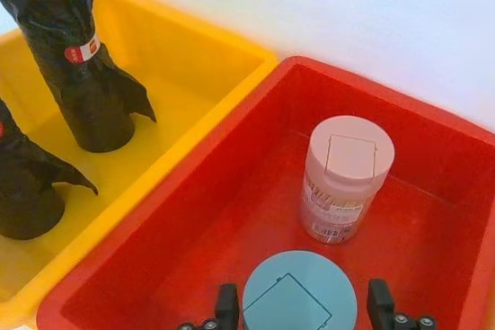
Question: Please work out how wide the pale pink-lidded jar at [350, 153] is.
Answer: 45 mm

